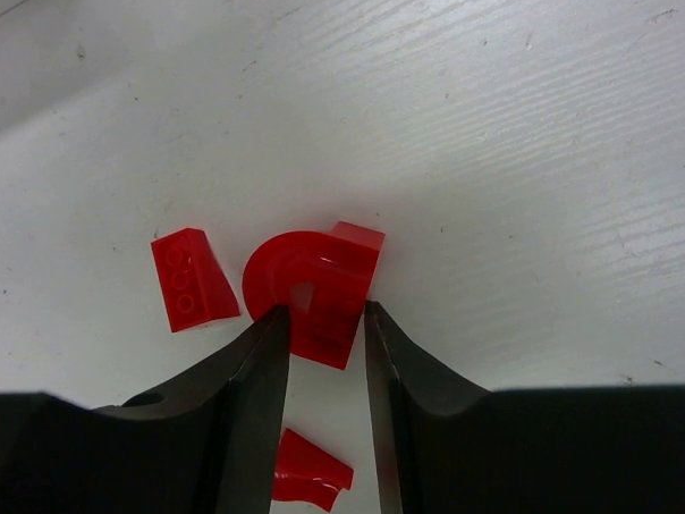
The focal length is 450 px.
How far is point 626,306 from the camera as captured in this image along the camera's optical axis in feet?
0.464

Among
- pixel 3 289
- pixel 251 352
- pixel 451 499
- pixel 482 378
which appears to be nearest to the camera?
pixel 451 499

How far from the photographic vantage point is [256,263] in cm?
14.6

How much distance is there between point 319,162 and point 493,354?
0.087 m

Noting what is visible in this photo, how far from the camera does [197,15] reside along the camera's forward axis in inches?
5.35

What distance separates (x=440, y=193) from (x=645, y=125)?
0.197 feet

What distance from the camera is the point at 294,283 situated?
14.2 cm

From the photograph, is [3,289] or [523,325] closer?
[523,325]

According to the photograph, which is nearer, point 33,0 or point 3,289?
point 33,0

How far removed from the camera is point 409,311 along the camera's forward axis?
0.153 metres

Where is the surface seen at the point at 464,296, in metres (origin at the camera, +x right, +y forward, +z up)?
(0.040, 0.149, -0.013)

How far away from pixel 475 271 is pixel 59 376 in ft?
0.569

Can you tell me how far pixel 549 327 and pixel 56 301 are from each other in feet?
0.603

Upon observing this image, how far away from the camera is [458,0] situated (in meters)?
0.124

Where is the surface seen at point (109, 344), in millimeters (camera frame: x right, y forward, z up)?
(-93, 178, -35)

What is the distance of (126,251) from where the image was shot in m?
0.164

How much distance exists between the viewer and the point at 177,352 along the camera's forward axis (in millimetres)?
173

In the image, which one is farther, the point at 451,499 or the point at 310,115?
the point at 310,115

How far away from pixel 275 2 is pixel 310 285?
0.085 meters

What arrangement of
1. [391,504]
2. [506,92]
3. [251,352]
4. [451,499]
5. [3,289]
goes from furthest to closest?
1. [3,289]
2. [506,92]
3. [251,352]
4. [391,504]
5. [451,499]

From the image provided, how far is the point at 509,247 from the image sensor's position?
5.58 inches

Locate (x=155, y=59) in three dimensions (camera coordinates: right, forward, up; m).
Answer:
(-0.060, 0.142, 0.063)

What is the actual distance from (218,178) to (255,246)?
26mm
